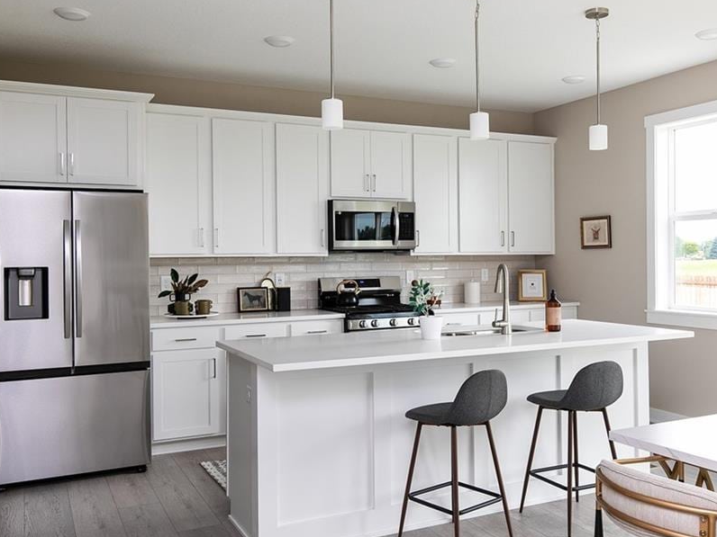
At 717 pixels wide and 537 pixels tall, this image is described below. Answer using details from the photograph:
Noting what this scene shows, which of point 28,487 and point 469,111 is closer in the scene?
point 28,487

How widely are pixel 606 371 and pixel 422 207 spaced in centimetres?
292

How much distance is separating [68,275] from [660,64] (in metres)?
4.24

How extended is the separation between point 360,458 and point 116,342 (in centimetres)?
189

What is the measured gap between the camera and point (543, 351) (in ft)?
12.2

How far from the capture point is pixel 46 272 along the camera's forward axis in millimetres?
4218

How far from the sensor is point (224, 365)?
5.01 metres

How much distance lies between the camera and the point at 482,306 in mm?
6099

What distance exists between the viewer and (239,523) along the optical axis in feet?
11.3

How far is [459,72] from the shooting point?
17.1 ft

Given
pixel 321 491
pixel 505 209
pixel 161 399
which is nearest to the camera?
pixel 321 491

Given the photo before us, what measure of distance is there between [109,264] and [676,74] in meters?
4.24

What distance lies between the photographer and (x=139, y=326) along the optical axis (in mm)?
4451

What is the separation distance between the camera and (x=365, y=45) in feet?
15.0

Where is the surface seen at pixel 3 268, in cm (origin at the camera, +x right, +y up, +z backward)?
(-204, 0, -412)

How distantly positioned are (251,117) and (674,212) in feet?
10.9

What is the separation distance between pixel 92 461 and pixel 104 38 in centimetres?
261

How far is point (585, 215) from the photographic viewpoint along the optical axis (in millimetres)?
6162

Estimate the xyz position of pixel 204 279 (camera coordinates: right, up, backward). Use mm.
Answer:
(-1190, -83, -5512)

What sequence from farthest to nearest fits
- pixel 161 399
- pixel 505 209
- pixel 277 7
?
pixel 505 209 → pixel 161 399 → pixel 277 7

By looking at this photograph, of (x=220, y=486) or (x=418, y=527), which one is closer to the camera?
(x=418, y=527)

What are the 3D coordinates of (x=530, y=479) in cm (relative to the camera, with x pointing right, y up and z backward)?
(91, -113, -376)

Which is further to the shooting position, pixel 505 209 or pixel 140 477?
pixel 505 209
